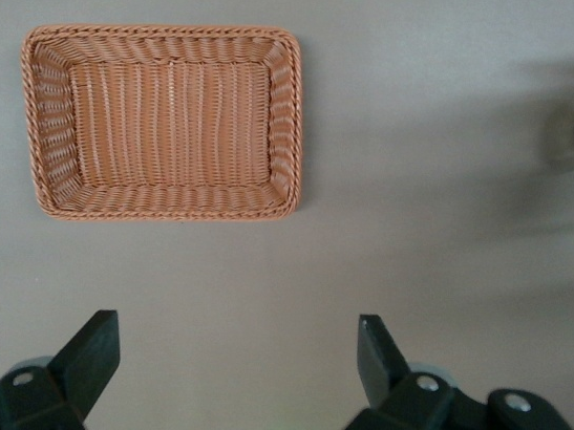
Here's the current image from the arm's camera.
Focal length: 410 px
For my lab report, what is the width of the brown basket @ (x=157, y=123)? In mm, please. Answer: 243 millimeters
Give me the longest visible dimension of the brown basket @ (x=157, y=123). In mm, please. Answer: 346 millimeters
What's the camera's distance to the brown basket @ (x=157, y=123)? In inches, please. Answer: 23 inches
